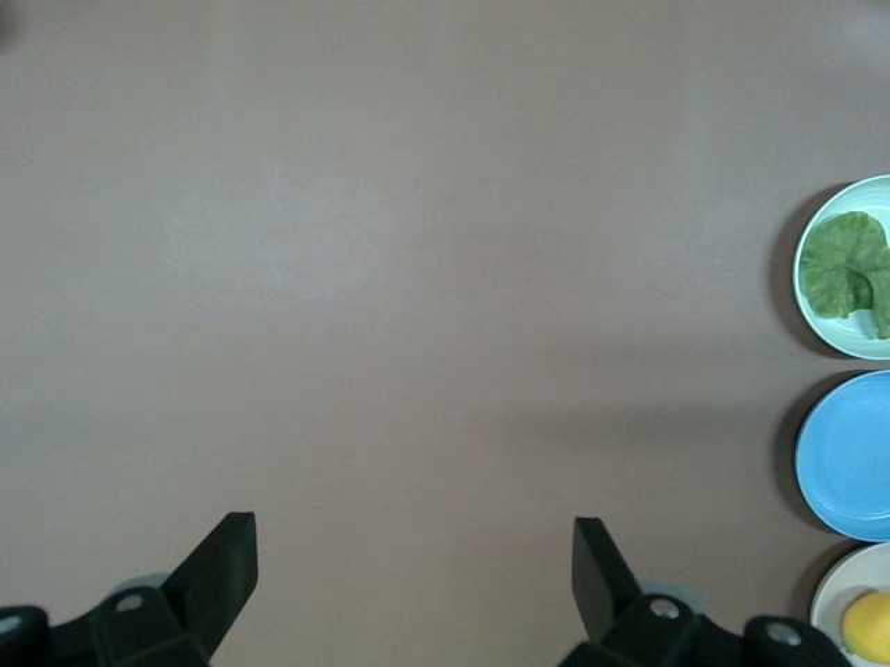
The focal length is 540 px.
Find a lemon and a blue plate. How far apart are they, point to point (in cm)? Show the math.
Lemon: at (867, 619), depth ≈ 60.1 cm
Blue plate: at (844, 434), depth ≈ 60.9 cm
Gap across the image ≈ 20.6 cm
Depth gap = 60.9 − 60.1 = 0.8 cm
Total distance = √(gap across the image² + depth gap²) = √(20.6² + 0.8²) = 20.6 cm
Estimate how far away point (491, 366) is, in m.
0.62
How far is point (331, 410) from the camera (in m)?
0.63
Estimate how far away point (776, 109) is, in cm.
58.6
